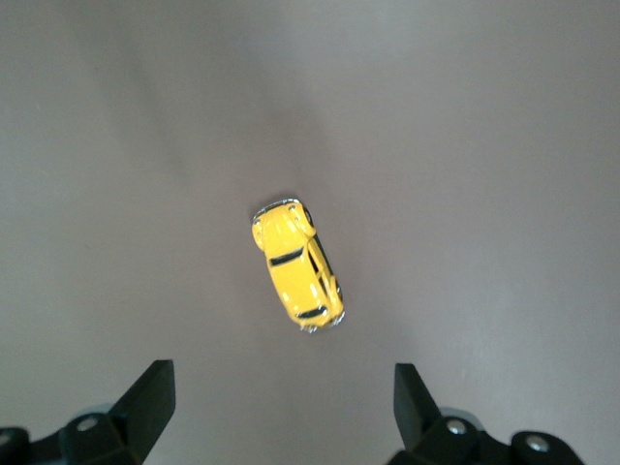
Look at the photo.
I'd like to know the distance between the point at (493, 336) and the point at (208, 348). Report lengths in mm. I'd say 254 millimeters.
Camera-to-point at (128, 385) range? Report lengths in mm. Roughly 371 millimeters.
Give me the depth of the point at (208, 348). Report lengths in mm. Approximately 351 millimeters.
Find the distance between the point at (386, 372) and the camera. Report lengths in mm. It's roughly 334 millimeters from the lens.
The point at (493, 336) is how far from the camera? Report lengths in mm. About 314 millimeters.
I'm wondering how far the point at (386, 372) is from the point at (128, 385). Report lengths in mm. Straight line: 253 millimeters.
